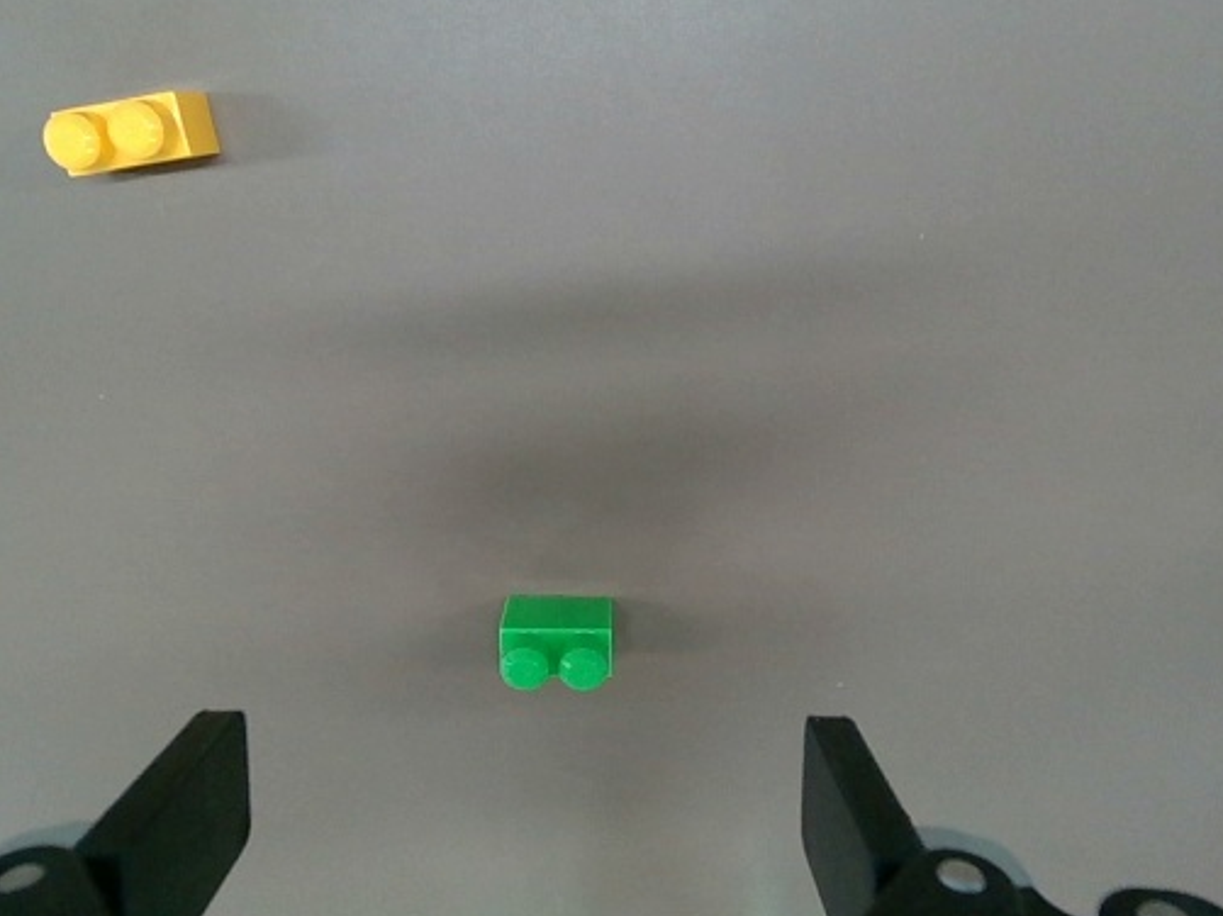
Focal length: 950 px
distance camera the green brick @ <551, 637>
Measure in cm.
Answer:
51.7 centimeters
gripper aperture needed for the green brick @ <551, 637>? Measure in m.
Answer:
0.062 meters
